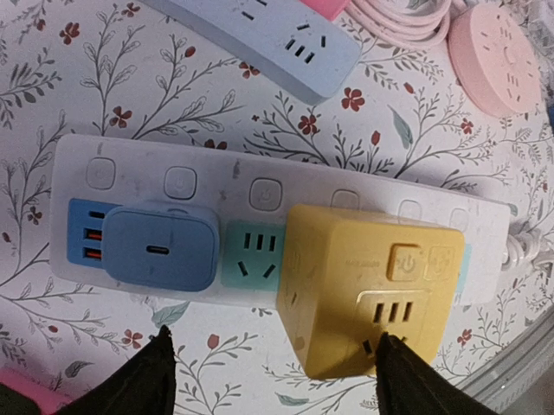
* **d(the blue charger at pixel 160,246, the bench at pixel 52,78) (metres):** 0.152
* **the point at 78,320 vs the yellow cube adapter at pixel 346,277 depth delta (metres):** 0.067
* **the point at 176,310 range from camera (metres):** 0.168
* **camera depth of the point at 361,247 (metres):** 0.089
* **direct distance the yellow cube adapter at pixel 346,277–the white power strip at pixel 217,173 (metres):** 0.079
